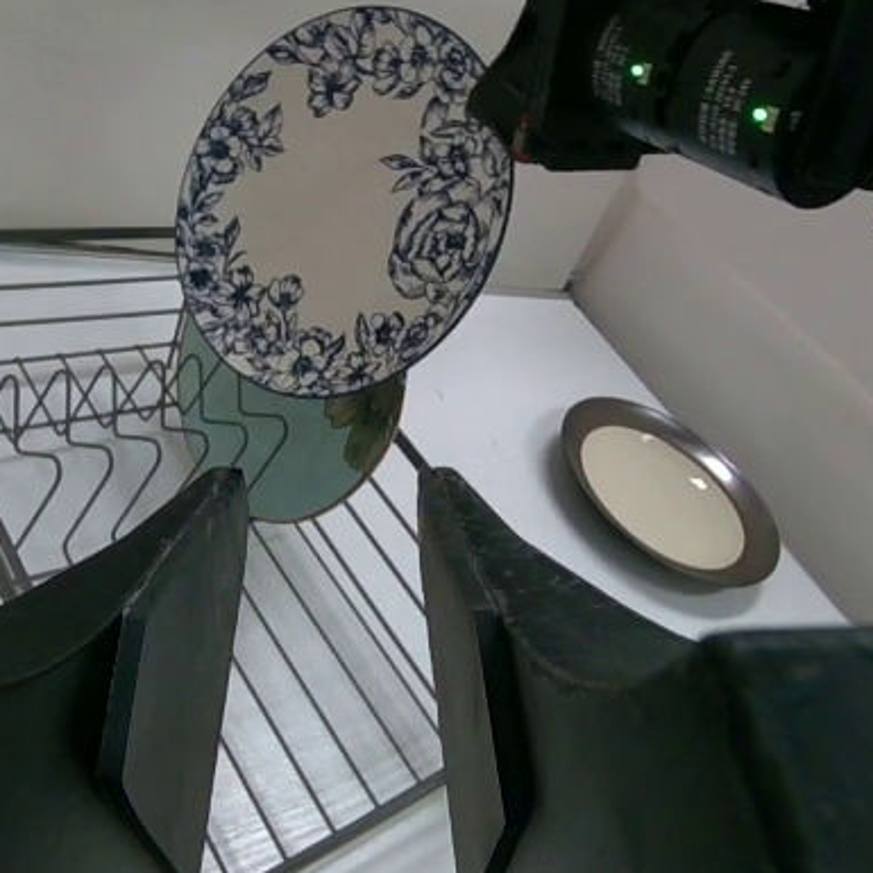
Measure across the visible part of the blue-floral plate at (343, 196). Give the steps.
Actual size ≈ 20.8 cm
Edges: (344, 10), (344, 393)
Size in the image = 393 - 10 = 383 px
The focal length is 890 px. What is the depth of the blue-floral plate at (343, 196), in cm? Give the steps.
Distance from the camera = focal length * actual size / size in the image = 890 * 20.8 / 383 = 48.3 cm
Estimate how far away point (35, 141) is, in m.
0.690
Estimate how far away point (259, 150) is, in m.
0.503
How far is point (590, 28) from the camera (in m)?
0.331
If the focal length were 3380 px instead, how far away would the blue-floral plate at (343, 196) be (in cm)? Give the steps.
Distance from the camera = focal length * actual size / size in the image = 3380 * 20.8 / 383 = 183.6 cm
